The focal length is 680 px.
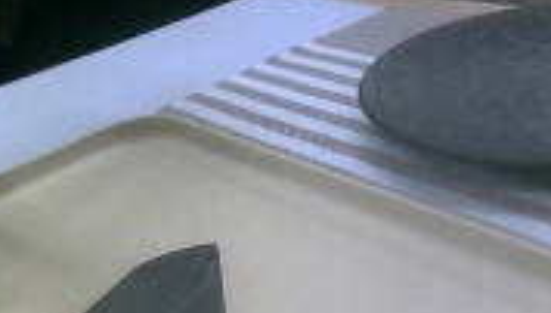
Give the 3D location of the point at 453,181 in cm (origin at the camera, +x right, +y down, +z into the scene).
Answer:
(8.1, 1.1, 30.0)

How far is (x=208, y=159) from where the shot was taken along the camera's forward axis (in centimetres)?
37.3

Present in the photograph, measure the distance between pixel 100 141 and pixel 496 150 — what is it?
0.756 ft

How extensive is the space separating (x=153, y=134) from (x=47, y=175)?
0.059 meters

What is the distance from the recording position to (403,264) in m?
0.250

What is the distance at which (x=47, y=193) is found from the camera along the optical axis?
37.9 centimetres

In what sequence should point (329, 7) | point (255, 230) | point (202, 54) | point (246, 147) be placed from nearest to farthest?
point (255, 230) < point (246, 147) < point (202, 54) < point (329, 7)

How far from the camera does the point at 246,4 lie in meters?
0.667

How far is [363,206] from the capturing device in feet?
0.944

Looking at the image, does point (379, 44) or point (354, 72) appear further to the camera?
point (379, 44)

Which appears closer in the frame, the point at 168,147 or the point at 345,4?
the point at 168,147

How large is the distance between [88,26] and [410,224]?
0.699m

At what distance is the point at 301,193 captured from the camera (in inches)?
12.44

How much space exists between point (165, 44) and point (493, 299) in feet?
1.425

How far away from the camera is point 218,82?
0.490 metres

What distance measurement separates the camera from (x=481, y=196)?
284 mm

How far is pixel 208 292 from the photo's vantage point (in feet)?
0.284

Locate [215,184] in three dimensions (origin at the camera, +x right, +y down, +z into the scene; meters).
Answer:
(-0.028, 0.014, 0.345)

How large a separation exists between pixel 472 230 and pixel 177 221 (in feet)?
0.456

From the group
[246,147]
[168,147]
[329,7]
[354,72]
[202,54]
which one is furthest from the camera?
[329,7]

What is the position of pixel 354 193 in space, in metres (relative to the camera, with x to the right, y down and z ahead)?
(0.034, 0.016, 0.292)

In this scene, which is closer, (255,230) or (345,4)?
(255,230)
